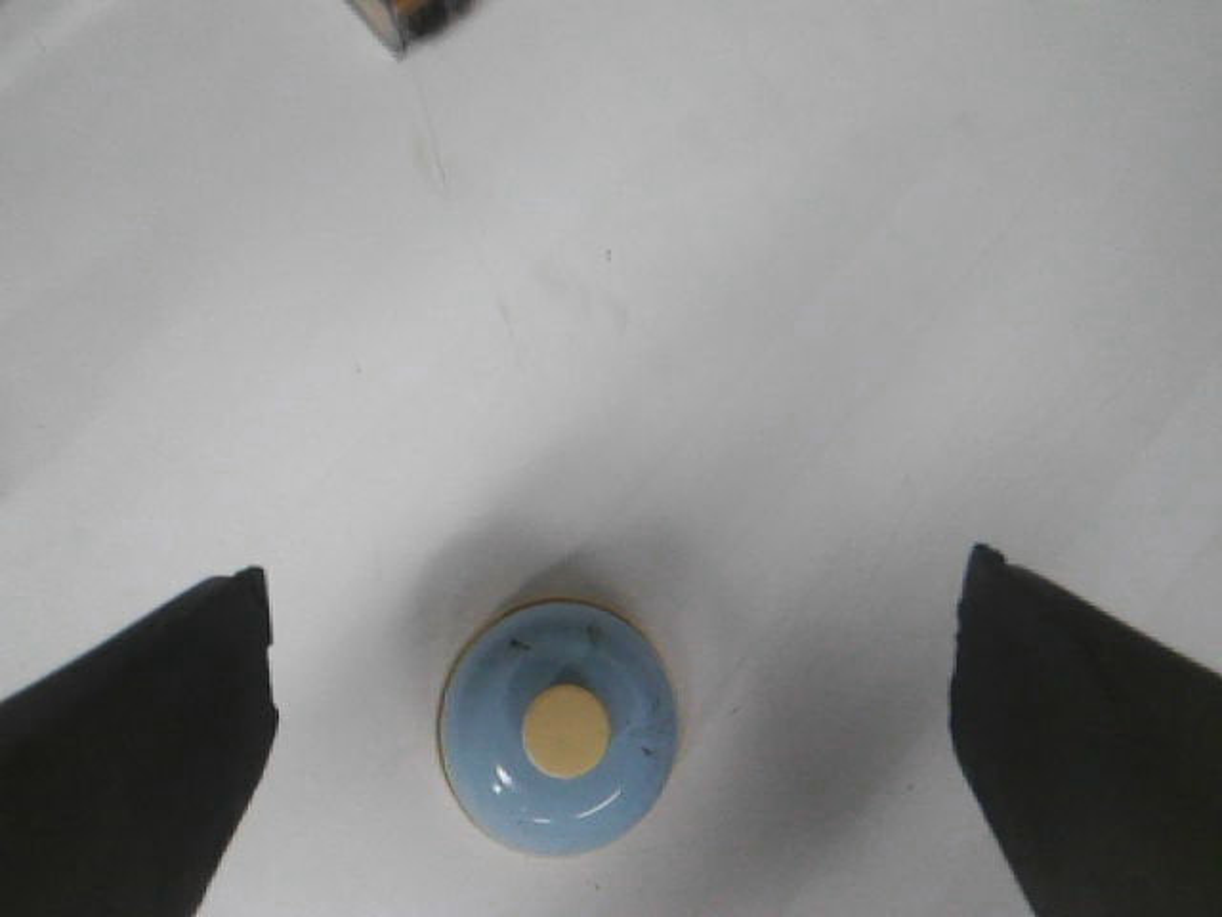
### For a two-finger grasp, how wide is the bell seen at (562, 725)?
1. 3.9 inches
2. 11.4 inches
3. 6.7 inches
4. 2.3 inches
4

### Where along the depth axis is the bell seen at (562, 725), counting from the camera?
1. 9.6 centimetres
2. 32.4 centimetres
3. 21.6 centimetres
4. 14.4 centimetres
3

